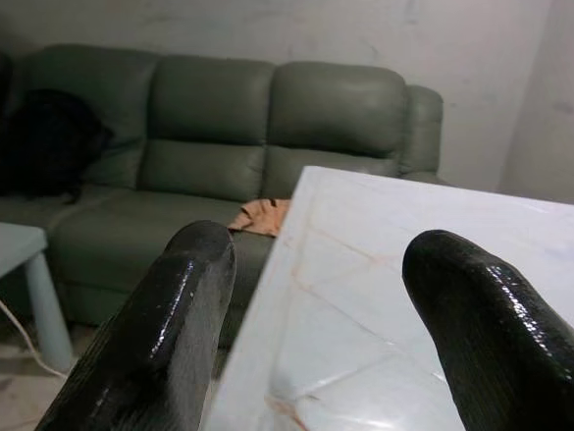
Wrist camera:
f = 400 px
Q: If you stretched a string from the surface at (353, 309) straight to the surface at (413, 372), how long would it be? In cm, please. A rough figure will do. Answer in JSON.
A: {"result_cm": 9}
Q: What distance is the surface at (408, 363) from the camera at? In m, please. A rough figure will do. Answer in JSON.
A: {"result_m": 0.31}
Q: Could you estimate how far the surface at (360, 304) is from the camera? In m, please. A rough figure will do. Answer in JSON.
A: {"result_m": 0.38}
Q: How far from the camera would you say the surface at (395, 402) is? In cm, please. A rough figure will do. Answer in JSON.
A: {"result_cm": 28}
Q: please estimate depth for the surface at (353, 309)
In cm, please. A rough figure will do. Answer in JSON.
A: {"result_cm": 38}
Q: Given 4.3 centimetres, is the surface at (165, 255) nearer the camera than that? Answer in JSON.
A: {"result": false}
